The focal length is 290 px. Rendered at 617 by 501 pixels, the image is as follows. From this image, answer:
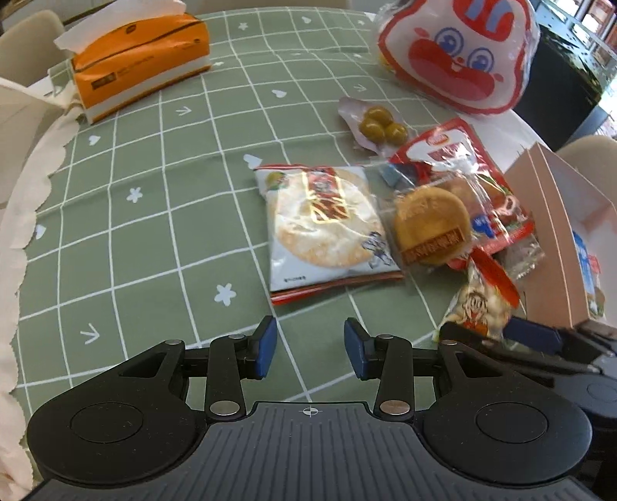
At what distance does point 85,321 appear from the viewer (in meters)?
0.145

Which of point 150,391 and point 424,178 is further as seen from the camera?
point 424,178

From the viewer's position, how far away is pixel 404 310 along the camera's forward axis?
185 mm

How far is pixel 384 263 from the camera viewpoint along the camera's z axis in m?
0.183

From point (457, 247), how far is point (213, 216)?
0.550ft

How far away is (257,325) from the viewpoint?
166 millimetres

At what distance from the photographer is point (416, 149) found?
0.714 ft

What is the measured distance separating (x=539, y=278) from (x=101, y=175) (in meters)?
0.390

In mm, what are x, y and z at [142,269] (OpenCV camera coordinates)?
(-110, 9, 168)

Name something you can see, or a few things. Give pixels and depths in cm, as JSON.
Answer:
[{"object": "bench", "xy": [154, 231], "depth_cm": 18.2}, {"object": "rice cracker pack", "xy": [327, 227], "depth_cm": 18.2}]

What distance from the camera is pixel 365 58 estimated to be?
33.6cm

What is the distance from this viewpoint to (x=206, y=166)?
212 millimetres

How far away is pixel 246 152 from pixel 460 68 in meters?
0.278

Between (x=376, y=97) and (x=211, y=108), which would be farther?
(x=376, y=97)

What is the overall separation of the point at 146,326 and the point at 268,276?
0.085m

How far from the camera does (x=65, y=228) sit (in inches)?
6.66

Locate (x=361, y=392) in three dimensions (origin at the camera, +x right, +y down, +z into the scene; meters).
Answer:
(0.031, 0.082, 0.157)

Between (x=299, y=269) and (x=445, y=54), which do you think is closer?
(x=299, y=269)
